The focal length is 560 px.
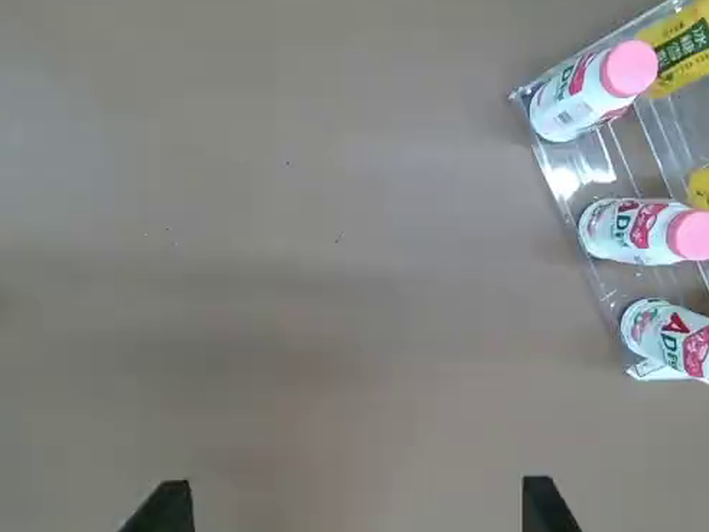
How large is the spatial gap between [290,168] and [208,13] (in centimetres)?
18.5

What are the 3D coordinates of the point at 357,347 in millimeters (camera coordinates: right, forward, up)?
(4, 644, -94)

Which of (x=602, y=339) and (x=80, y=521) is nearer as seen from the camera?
(x=602, y=339)

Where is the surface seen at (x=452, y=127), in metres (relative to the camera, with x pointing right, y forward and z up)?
(0.109, 0.615, 0.152)

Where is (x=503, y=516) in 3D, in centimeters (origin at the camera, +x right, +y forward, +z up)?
(17.9, 65.1, -30.3)

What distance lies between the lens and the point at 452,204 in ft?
2.042

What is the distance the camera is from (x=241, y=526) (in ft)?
2.207

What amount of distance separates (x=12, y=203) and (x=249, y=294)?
11.12 inches

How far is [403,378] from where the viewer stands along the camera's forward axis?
25.35 inches

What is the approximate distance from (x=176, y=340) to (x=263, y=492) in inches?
8.19

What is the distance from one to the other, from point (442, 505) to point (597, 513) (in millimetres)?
188

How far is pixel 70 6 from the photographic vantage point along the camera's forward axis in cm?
63.1

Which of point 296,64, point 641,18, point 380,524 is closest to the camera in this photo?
point 641,18

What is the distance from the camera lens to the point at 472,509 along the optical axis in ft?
2.141

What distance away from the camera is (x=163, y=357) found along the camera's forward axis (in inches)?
25.94

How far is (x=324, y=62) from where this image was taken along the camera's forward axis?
0.618 m

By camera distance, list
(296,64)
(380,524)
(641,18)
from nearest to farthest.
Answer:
(641,18) < (296,64) < (380,524)

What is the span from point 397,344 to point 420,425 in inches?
3.98

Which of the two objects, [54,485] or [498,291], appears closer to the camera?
[498,291]

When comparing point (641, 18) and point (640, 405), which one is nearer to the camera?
point (641, 18)

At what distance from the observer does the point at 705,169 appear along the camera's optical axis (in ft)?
1.612

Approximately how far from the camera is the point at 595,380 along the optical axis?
629 mm

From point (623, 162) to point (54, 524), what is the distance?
2.592ft
